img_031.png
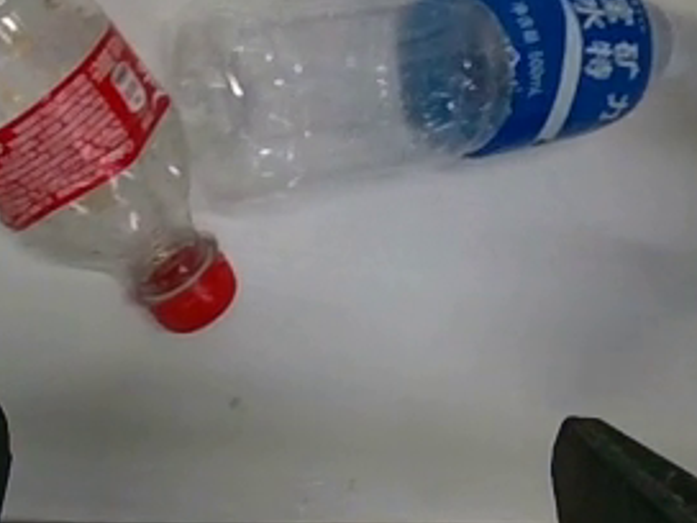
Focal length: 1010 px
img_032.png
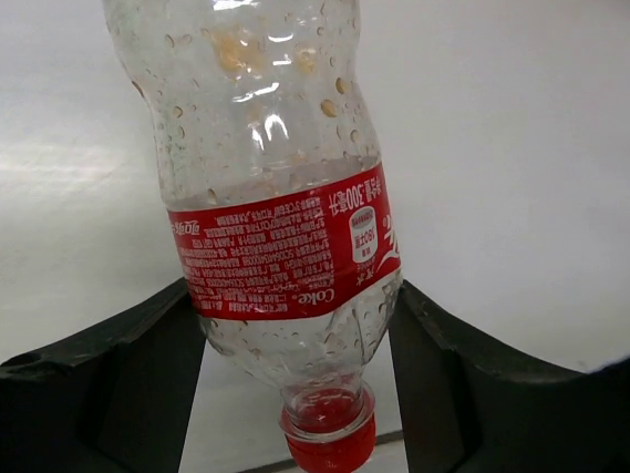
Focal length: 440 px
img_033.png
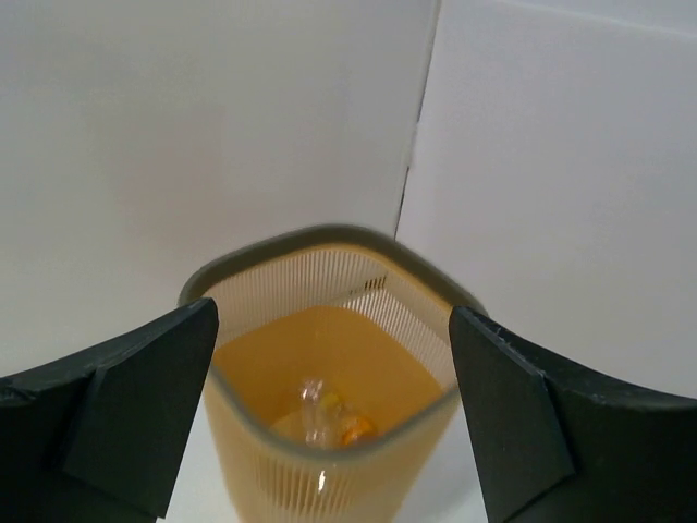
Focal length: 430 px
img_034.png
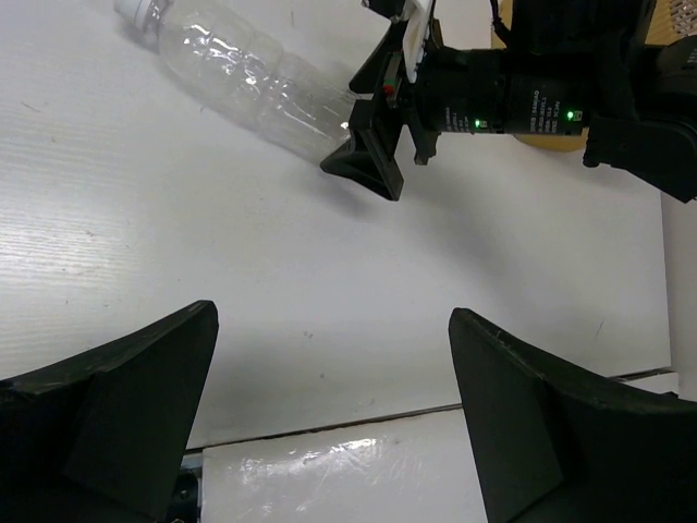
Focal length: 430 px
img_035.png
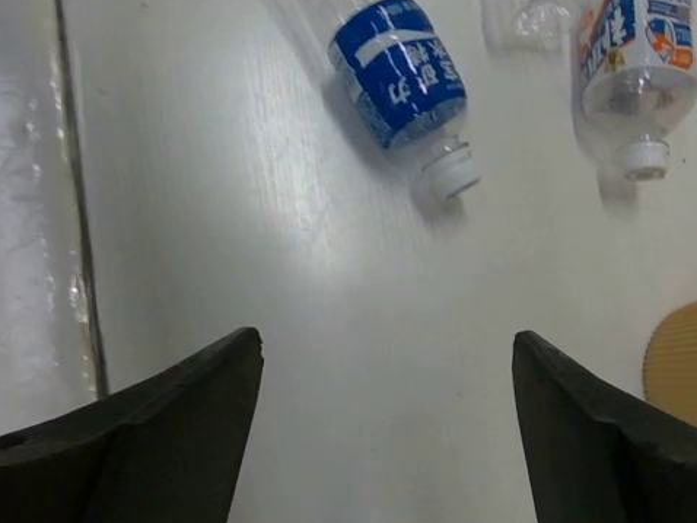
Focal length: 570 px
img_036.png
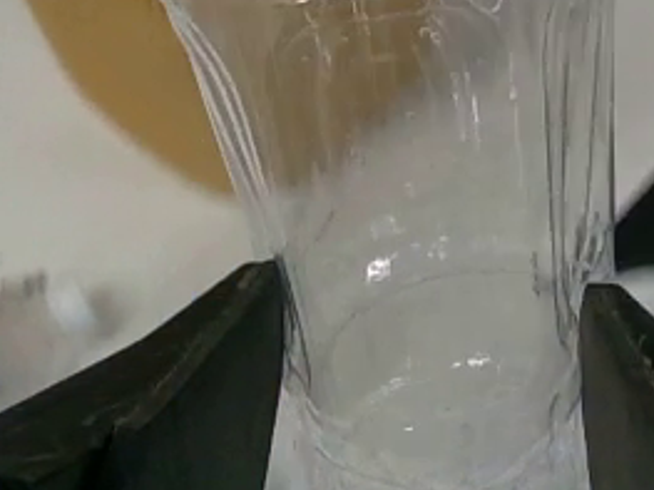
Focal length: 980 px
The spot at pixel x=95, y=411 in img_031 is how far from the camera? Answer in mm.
about 331 mm
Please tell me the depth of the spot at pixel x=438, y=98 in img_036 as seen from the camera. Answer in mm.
about 149 mm
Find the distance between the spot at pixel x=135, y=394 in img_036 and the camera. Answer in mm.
about 99 mm
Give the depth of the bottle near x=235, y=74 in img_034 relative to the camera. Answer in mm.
about 362 mm
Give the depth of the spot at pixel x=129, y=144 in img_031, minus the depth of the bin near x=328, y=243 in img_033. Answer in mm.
-218 mm
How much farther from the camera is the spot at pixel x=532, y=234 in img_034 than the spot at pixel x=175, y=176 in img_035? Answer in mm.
212 mm
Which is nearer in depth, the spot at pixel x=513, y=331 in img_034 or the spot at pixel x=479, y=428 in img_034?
the spot at pixel x=479, y=428 in img_034
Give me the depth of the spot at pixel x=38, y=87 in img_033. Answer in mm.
about 428 mm
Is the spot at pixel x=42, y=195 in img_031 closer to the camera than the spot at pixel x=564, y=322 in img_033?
yes
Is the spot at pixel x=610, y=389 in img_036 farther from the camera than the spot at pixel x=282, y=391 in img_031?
no
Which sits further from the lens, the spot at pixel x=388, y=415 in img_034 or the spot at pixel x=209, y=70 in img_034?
the spot at pixel x=388, y=415 in img_034
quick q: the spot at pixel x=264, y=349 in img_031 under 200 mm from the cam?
no
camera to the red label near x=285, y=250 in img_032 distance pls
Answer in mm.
about 100 mm
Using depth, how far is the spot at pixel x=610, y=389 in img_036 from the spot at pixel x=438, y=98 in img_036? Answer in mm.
about 57 mm
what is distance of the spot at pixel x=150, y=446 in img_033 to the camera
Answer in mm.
about 103 mm
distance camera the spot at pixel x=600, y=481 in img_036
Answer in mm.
about 118 mm
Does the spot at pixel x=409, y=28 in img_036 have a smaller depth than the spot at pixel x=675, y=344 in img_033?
yes
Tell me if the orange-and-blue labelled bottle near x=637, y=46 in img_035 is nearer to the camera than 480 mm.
yes
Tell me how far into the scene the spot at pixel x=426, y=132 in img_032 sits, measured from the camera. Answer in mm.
about 272 mm
